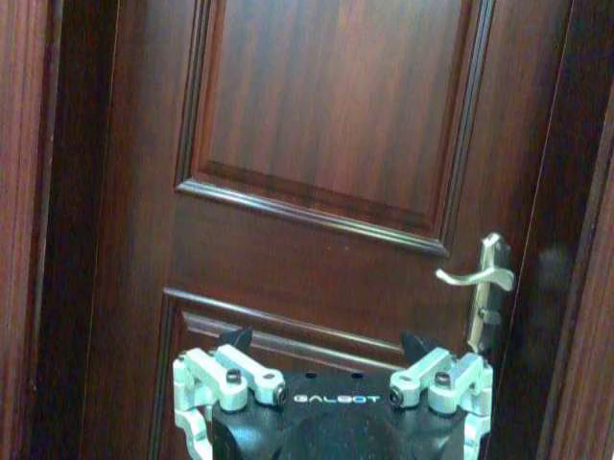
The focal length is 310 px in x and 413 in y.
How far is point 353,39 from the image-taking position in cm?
48.1

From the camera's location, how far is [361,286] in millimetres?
504

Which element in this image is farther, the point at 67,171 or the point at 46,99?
the point at 67,171

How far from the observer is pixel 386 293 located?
1.652ft

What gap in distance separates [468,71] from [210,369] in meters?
0.500

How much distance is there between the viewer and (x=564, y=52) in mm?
462

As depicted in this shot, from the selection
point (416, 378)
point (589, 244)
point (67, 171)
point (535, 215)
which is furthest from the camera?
point (535, 215)

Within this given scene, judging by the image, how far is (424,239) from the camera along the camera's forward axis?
0.497 meters

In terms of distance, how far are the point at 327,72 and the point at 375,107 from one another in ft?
0.280

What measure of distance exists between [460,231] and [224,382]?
455 mm

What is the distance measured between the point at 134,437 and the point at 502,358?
0.620 metres

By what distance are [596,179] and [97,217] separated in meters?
0.705

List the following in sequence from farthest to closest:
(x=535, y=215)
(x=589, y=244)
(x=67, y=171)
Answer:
(x=535, y=215) → (x=67, y=171) → (x=589, y=244)

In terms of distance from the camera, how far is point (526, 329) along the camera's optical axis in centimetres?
46.1

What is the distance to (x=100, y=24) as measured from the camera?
0.446 metres

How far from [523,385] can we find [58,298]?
67.5cm

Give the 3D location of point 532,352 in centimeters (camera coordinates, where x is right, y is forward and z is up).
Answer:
(31.6, 44.4, -12.7)

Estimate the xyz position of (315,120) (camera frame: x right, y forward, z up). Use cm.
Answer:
(0.5, 49.0, 13.4)

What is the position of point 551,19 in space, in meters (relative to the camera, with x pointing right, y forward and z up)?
(0.361, 0.469, 0.243)

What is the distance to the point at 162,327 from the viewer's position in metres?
0.516

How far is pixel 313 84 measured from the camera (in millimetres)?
486

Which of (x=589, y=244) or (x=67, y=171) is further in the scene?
(x=67, y=171)
